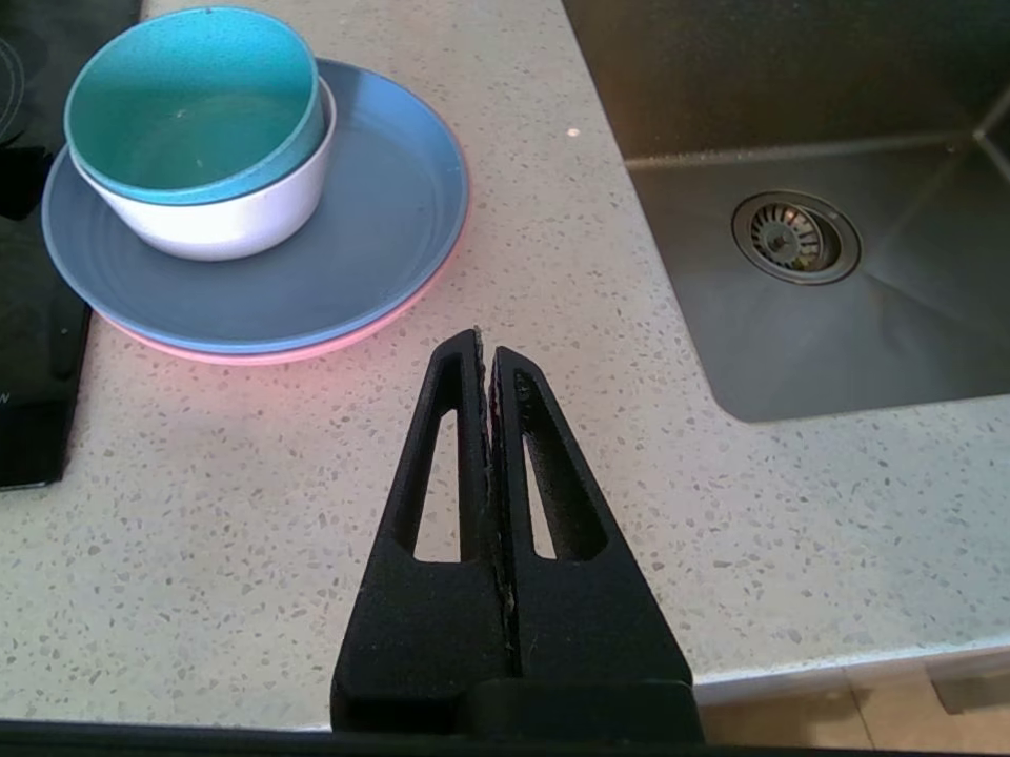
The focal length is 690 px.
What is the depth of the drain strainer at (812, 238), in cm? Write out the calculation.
Real size ≈ 11.2 cm
Opposite edges: (734, 238), (857, 238)
Size in pixels = 857 − 734 = 123 px
Depth = focal length × real size / size in pixels = 690 × 11.2 / 123 = 62.8 cm
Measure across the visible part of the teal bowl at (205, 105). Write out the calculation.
Real size ≈ 11.4 cm
Opposite edges: (64, 124), (318, 90)
Size in pixels = √((318 − 64)² + (124 − 90)²) = 256 px
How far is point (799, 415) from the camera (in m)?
0.302
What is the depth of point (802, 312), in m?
0.578
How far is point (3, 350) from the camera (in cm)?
32.5
